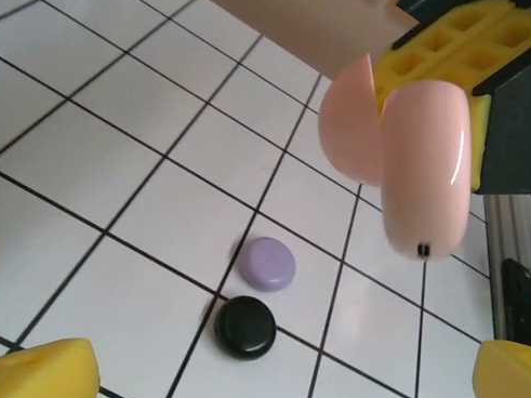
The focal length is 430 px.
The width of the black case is 2 inches.
